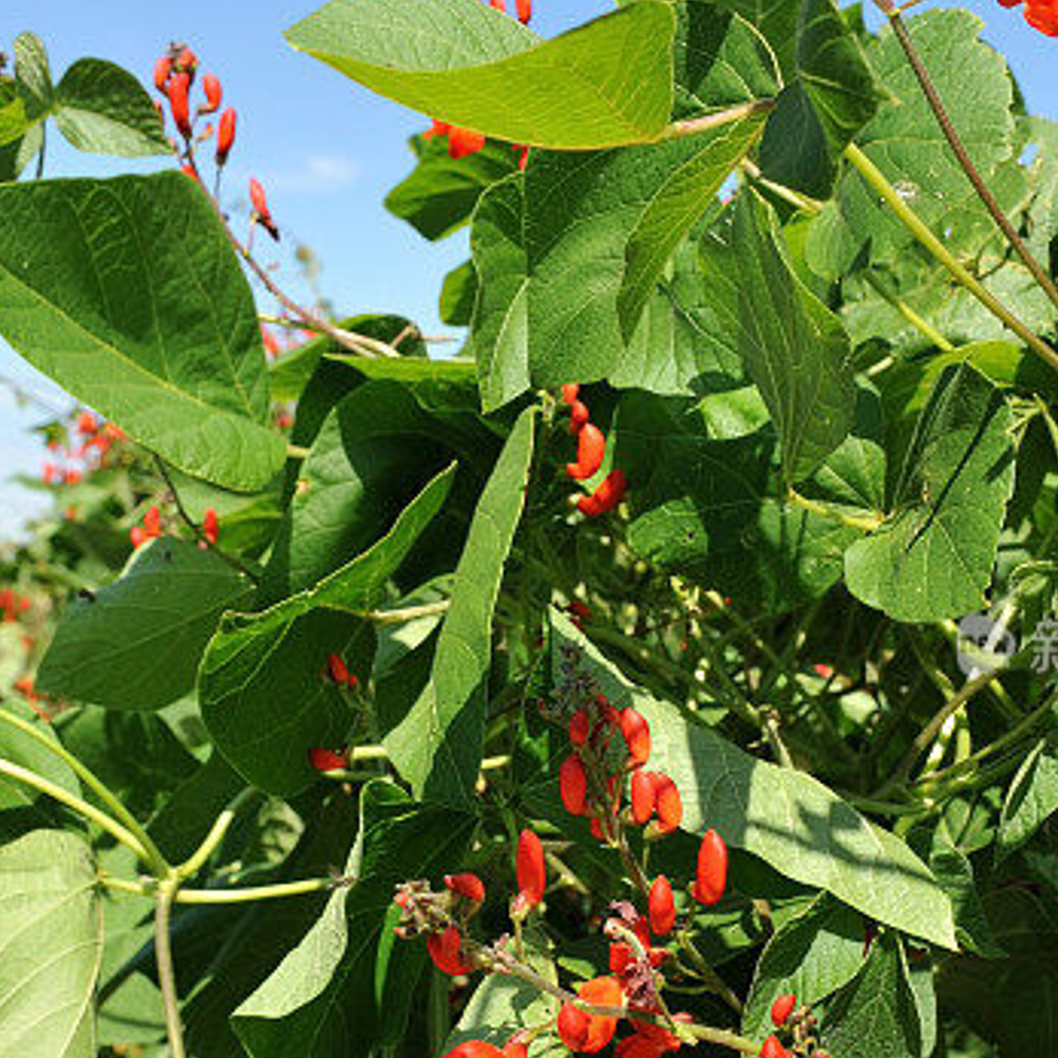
how long the green leaf at pixel <775, 809> in real life
Give it in centimetres.
=> 13.4 centimetres.
